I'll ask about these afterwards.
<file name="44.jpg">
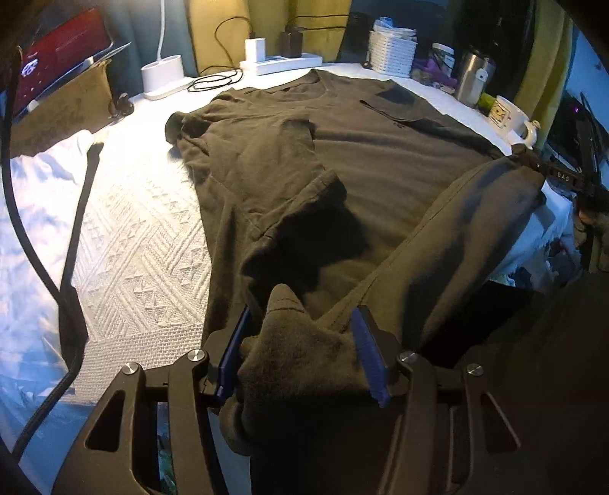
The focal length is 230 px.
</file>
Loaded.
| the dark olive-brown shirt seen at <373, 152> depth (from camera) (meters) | 0.232 |
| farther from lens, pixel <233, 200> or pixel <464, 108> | pixel <464, 108> |
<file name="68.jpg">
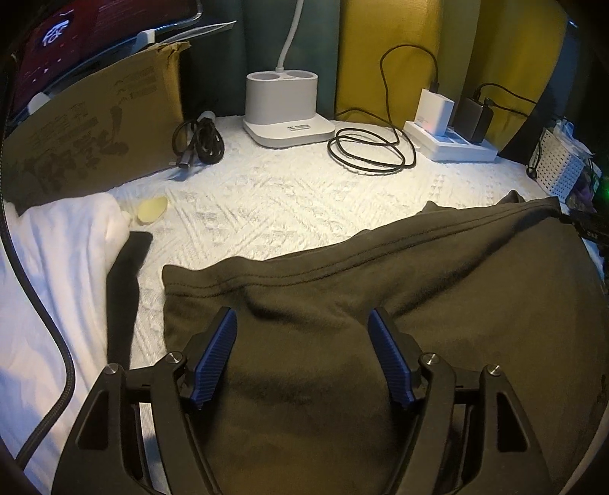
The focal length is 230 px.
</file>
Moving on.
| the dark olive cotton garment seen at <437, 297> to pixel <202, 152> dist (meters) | 0.239 |
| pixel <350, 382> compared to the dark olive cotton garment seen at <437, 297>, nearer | pixel <350, 382> |
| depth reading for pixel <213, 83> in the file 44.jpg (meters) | 0.352 |
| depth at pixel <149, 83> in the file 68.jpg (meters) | 0.130 |
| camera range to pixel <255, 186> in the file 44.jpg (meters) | 0.183 |
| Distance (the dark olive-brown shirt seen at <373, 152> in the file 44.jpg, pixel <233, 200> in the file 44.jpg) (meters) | 0.159 |
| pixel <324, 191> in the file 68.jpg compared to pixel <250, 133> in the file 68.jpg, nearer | pixel <324, 191> in the file 68.jpg |
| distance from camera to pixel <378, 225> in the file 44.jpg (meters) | 0.177 |
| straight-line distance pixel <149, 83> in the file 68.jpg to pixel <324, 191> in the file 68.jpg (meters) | 0.190 |
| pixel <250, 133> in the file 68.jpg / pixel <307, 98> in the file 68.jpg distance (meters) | 0.084 |
